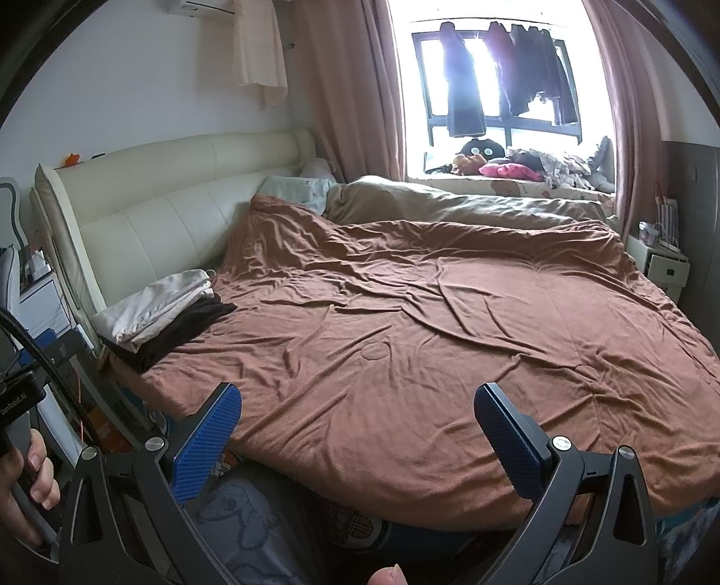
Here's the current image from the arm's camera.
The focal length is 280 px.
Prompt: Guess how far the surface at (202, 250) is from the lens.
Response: 1053 millimetres.

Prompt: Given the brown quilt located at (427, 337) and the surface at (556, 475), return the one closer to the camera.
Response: The surface at (556, 475).

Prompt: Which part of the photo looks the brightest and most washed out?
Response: the window area

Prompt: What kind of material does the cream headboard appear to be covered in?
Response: leather or faux leather

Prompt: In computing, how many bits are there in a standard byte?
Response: eight bits

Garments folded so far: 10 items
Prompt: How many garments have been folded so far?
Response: 10 items

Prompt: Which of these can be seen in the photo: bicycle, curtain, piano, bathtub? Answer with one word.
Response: curtain

